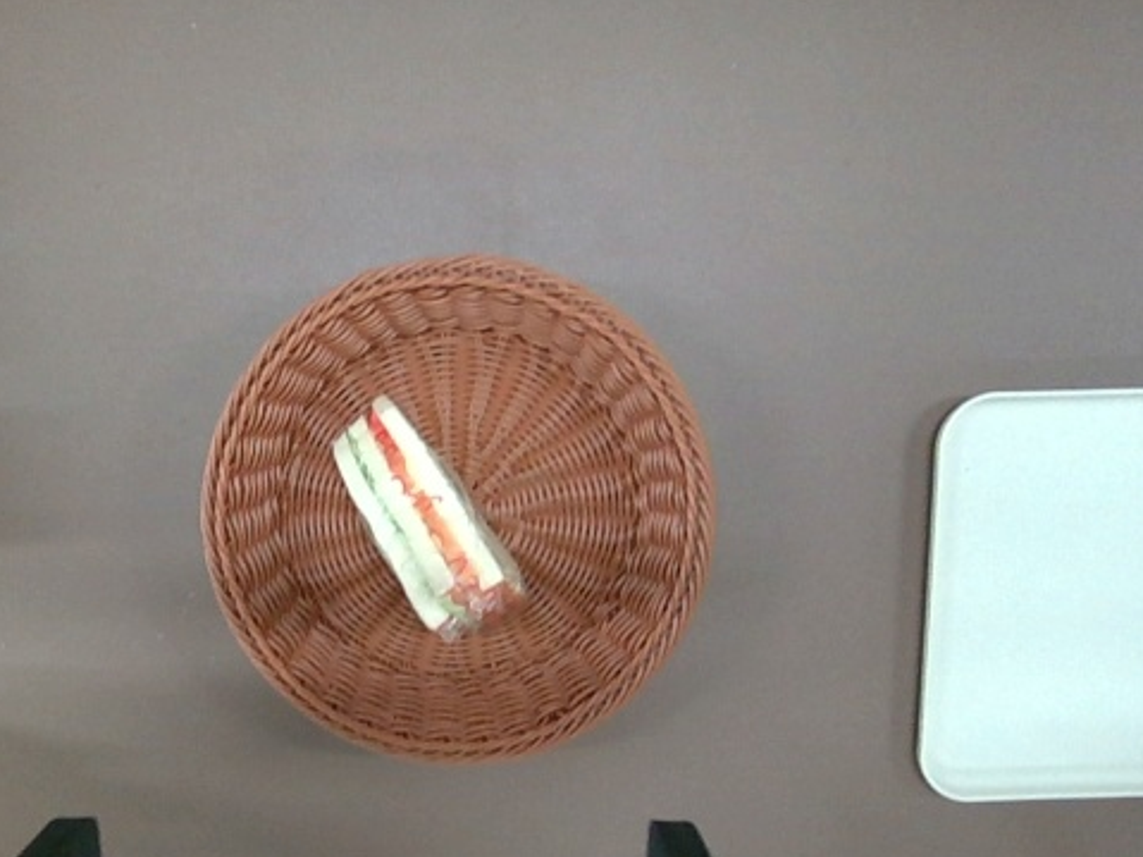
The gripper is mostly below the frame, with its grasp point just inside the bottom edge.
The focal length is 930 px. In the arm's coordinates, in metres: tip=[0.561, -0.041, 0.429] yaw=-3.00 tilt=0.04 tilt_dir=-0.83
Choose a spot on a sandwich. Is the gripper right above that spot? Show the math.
Sandwich: at (425, 523)
Where the gripper would land: (436, 557)
Offset right in the picture ≈ -0.006 m
Offset up in the picture ≈ 0.016 m
Picture right, in the arm's axes = (cos(yaw), sin(yaw)) = (cos(-3.00), sin(-3.00)) = (-0.990, -0.141)
Picture up, in the arm's axes = (-sin(yaw), cos(yaw)) = (0.141, -0.990)
Move = offset right × picture right + offset up × picture up = -0.006 × (-0.990, -0.141) + 0.016 × (0.141, -0.990) = (0.008, -0.015) m
New position = tip + move = (0.561, -0.041) + (0.008, -0.015) = (0.569, -0.056) m
Distance to move = √(0.008² + (-0.015)²) = 0.017 m
Lined up (within 0.02 m)? 0.017 < 0.02, so yes
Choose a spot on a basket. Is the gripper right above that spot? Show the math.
Basket: at (635, 430)
Where the gripper would land: (436, 557)
Offset right in the picture ≈ 0.115 m
Offset up in the picture ≈ 0.062 m
Picture right, in the arm's axes = (cos(yaw), sin(yaw)) = (cos(-3.00), sin(-3.00)) = (-0.990, -0.141)
Picture up, in the arm's axes = (-sin(yaw), cos(yaw)) = (0.141, -0.990)
Move = offset right × picture right + offset up × picture up = 0.115 × (-0.990, -0.141) + 0.062 × (0.141, -0.990) = (-0.105, -0.078) m
New position = tip + move = (0.561, -0.041) + (-0.105, -0.078) = (0.456, -0.119) m
Distance to move = √((-0.105)² + (-0.078)²) = 0.131 m
Lined up (within 0.02 m)? 0.131 ≥ 0.02, so no
